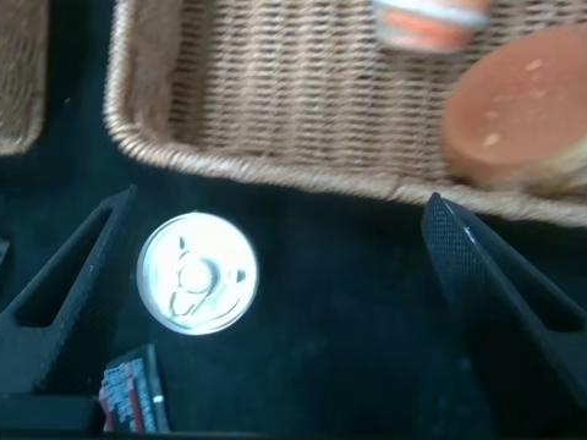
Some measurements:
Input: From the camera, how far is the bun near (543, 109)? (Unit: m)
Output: roughly 0.167 metres
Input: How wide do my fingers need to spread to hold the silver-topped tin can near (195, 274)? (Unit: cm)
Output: roughly 6.8 centimetres
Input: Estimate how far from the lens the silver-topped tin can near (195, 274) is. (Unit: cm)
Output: roughly 21.7 centimetres
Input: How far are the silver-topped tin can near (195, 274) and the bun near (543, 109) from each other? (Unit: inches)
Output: roughly 7.1 inches
